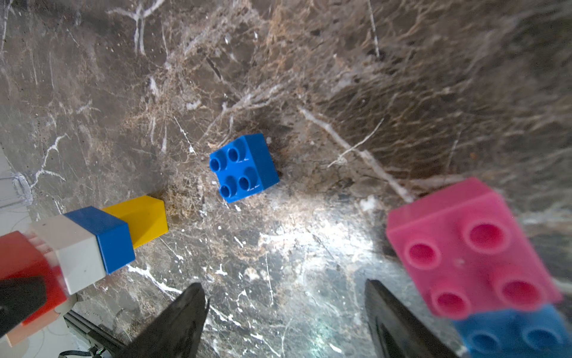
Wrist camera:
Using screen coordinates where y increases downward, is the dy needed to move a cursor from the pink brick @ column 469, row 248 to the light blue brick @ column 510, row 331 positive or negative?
Positive

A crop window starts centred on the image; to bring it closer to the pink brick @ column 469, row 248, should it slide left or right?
Right

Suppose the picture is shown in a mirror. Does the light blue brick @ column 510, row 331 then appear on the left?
Yes

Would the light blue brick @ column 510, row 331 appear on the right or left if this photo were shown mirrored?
Left

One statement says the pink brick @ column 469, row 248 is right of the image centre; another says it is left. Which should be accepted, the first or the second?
The first

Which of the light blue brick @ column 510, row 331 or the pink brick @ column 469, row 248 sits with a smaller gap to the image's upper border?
The pink brick

